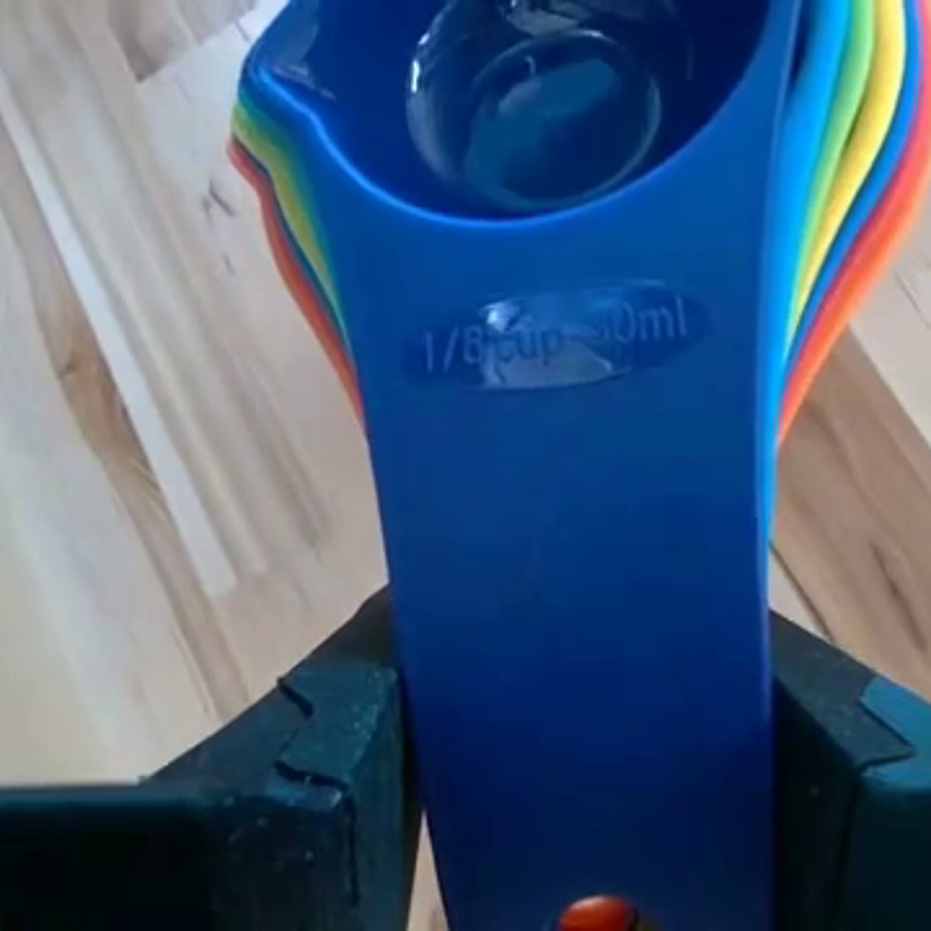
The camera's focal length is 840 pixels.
Prompt: End effector frame, image vertical: up or down toward the measuring cups @ column 575, row 311?
Response: Up.

